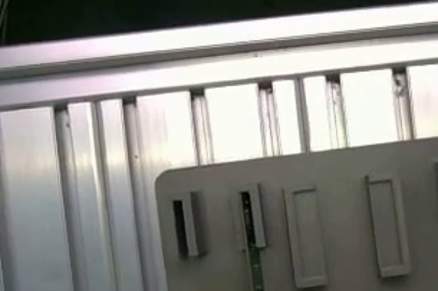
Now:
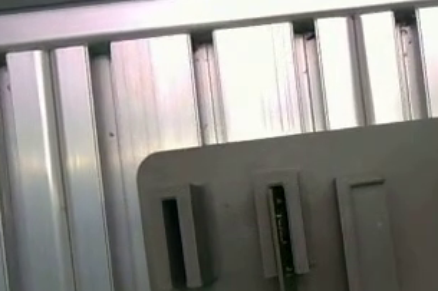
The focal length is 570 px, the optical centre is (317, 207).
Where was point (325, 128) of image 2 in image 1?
[278, 152]
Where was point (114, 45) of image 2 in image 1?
[138, 97]
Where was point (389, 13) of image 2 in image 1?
[322, 77]
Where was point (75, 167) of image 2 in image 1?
[113, 177]
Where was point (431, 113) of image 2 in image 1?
[349, 142]
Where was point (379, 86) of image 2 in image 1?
[315, 124]
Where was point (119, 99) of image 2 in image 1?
[142, 133]
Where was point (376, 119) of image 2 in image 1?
[312, 146]
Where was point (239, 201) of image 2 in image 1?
[221, 201]
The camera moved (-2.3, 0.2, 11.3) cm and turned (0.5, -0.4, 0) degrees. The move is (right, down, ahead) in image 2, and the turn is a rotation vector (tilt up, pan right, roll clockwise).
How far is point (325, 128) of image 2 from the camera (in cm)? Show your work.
In image 1: (278, 152)
Lens distortion: small
Corrected for the turn = (278, 152) rotated by (-0.5, 0.4, 0) degrees = (282, 157)
Disparity in x = 282 − 325 = -43 px
Pixels from centre = 282 − 317 = -35 px
Depth = (focal length × move right − pixels from centre × move ahead) / disparity = (570 × (-2.3) − (-35) × 11.3) / (-43) = (-1311 − (-395.5)) / (-43) = -915.5 / (-43) = 21.3 cm
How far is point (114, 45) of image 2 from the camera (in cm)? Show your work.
In image 1: (138, 97)
Lens distortion: small
Corrected for the turn = (138, 97) rotated by (-0.5, 0.4, 0) degrees = (143, 102)
Disparity in y = 102 − 45 = 57 px
Pixels from centre = 102 − 207 = -105 px
Depth = (focal length × move down − pixels from centre × move ahead) / disparity = (570 × 0.2 − (-105) × 11.3) / 57 = (114 − (-1186.5)) / 57 = 1300.5 / 57 = 22.8 cm
